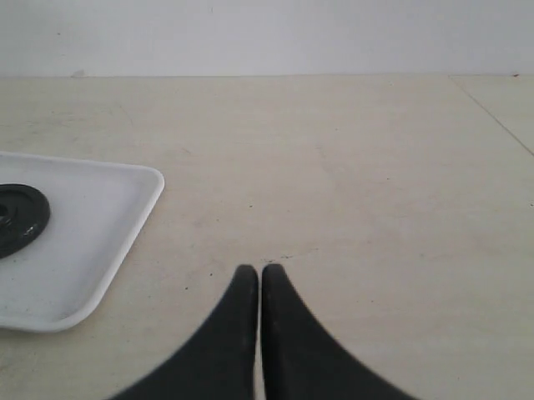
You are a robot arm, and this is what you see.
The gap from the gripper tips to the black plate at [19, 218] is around 0.314 metres.
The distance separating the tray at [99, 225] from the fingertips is 0.290 metres.
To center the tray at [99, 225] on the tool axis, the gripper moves 0.146 metres to the left and 0.093 metres down.
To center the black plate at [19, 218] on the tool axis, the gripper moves 0.207 metres to the left and 0.080 metres down.
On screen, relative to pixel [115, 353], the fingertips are higher.
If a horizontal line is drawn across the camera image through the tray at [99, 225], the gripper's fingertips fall below it.
